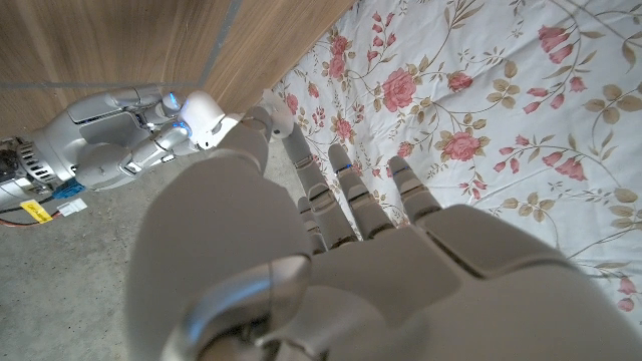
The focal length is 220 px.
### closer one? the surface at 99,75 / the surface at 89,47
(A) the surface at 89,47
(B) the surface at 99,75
A

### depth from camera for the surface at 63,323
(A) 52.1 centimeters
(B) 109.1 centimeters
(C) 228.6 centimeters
A

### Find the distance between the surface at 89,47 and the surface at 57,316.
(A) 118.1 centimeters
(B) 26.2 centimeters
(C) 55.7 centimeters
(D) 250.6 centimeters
C

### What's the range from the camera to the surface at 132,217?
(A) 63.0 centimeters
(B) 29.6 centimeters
A

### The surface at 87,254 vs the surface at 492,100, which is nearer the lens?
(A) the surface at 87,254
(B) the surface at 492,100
B

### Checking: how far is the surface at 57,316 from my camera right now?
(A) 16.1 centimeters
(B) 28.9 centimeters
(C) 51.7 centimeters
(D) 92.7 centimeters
C

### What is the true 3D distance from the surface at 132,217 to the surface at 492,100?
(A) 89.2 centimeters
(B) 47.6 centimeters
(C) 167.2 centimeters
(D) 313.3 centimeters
A

